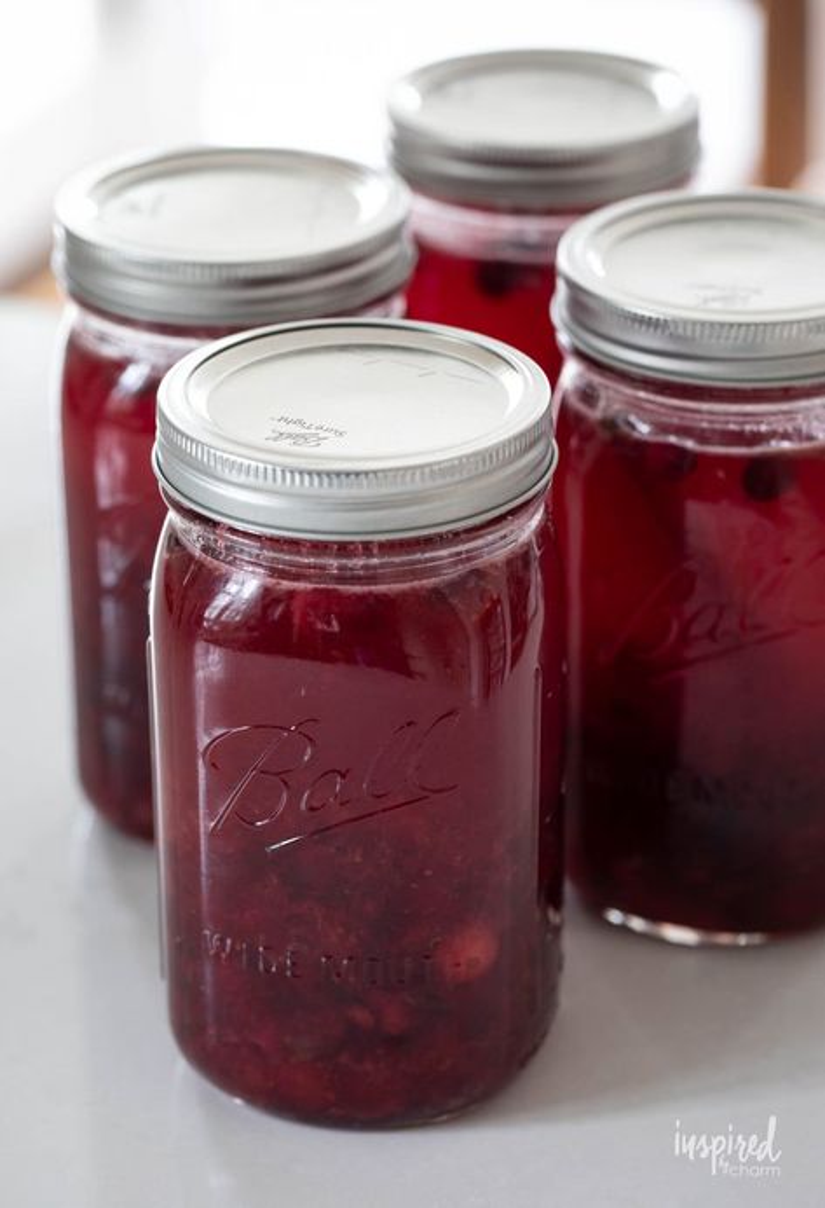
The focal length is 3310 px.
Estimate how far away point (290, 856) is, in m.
0.783
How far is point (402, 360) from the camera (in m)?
0.810
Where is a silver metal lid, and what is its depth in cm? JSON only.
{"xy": [354, 428], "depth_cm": 77.3}
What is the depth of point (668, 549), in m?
0.837
